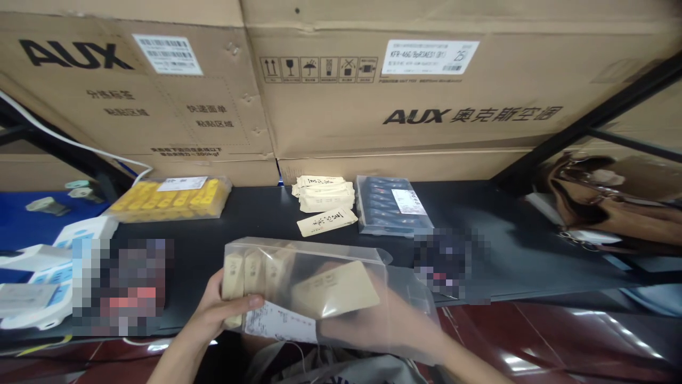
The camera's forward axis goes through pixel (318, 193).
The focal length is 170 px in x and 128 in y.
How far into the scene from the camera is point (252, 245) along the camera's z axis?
234mm

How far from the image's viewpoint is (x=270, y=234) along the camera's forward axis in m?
0.38

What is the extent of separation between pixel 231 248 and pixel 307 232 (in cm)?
17.8

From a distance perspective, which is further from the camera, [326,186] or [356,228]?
[326,186]

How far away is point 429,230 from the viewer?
363mm

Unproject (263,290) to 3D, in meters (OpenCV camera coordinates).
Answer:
(-0.073, 0.169, 0.221)

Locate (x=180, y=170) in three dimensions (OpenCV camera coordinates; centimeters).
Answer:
(-35.9, -7.7, 43.5)

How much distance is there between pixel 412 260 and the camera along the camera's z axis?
35.2cm

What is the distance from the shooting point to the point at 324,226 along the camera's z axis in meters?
0.39

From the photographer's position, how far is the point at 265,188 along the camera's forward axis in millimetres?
507

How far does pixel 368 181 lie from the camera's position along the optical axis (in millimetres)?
463

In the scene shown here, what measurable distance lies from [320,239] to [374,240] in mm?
119

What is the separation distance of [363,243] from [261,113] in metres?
0.40

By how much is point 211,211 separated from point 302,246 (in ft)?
0.89

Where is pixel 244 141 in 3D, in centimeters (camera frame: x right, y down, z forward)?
(-16.4, -15.0, 37.0)

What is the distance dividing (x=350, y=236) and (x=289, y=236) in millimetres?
137

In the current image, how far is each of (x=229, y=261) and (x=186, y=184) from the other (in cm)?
33.3

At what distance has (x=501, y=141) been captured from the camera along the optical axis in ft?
1.41

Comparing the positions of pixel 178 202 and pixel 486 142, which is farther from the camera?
pixel 486 142

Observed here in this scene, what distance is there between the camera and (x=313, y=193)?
1.377 ft
